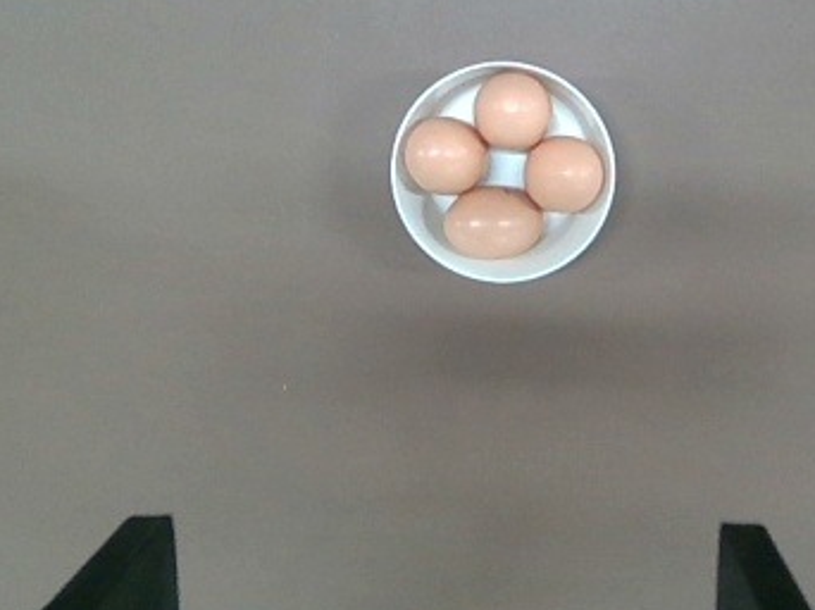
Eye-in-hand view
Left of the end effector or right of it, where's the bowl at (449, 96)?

Left.

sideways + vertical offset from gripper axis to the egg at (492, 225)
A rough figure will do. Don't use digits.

Right by zero centimetres, up by one centimetre.

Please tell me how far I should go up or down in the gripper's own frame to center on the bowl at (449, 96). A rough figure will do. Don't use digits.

Up by eight centimetres.

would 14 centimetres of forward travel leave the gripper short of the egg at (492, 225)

Yes.

